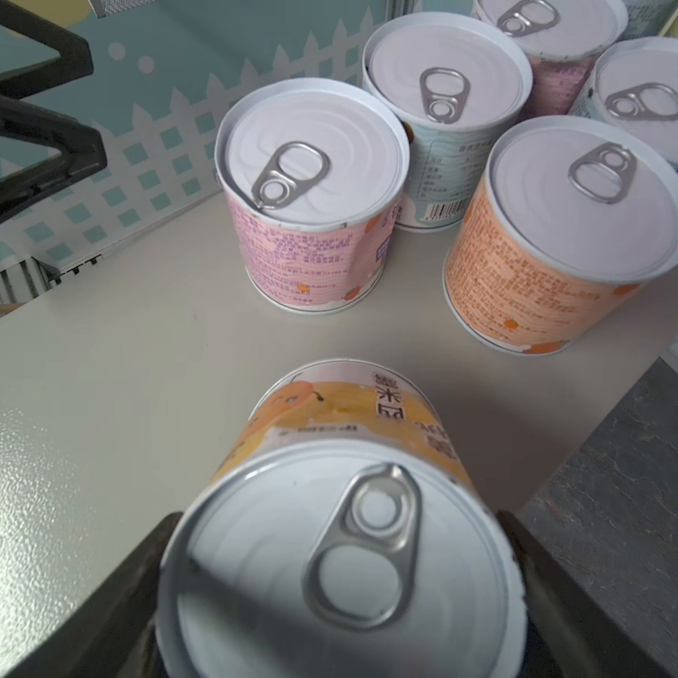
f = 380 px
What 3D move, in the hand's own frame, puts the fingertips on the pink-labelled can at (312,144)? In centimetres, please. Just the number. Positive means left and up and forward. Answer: (0.8, 7.9, 10.1)
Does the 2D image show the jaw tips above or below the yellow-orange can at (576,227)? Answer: below
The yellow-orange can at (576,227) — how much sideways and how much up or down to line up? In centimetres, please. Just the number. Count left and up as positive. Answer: (-8.6, 5.5)
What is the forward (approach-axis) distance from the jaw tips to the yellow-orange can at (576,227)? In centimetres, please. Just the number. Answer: 7.3
